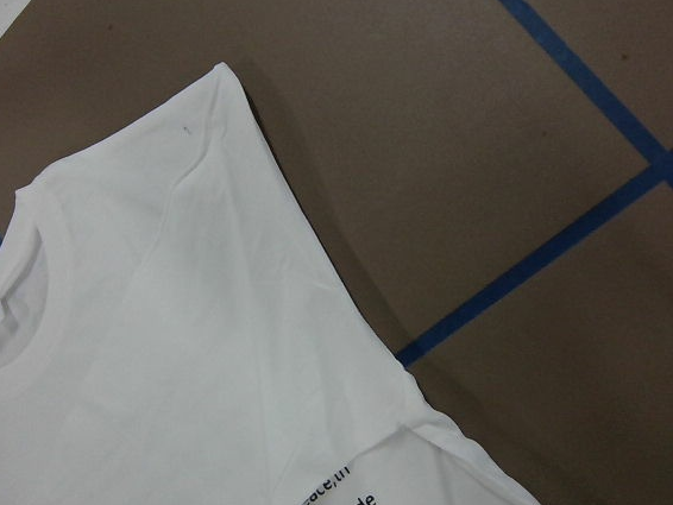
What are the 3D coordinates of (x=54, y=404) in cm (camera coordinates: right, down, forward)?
(-21.2, 11.4, 42.1)

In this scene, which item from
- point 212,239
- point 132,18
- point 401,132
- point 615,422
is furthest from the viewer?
point 132,18

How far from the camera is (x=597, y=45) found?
0.284 meters

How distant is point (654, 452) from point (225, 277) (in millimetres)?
263

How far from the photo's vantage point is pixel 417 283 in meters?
0.318

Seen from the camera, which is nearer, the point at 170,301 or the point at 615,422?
the point at 615,422

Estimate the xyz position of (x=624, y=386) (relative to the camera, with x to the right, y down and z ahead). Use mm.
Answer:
(146, 68, 276)

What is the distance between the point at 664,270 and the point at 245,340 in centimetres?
24.2

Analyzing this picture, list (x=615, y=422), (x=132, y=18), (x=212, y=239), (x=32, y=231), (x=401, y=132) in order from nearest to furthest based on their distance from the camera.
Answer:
(x=615, y=422) < (x=401, y=132) < (x=212, y=239) < (x=132, y=18) < (x=32, y=231)

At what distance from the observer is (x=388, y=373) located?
313mm

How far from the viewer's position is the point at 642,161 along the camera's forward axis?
275mm

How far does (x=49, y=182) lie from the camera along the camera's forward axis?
1.405 feet

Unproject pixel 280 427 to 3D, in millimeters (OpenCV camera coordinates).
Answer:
(-34, 106, 338)

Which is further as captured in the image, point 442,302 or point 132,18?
point 132,18

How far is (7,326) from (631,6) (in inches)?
18.97

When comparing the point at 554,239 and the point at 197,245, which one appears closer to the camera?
the point at 554,239

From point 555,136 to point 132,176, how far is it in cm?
28.6

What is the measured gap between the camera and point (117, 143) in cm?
40.6

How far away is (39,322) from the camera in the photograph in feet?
1.408

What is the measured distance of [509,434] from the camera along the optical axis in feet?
0.972

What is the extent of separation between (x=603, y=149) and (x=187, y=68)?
27.5 centimetres

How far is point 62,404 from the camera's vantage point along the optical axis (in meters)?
0.418

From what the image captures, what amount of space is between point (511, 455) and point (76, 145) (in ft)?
1.214
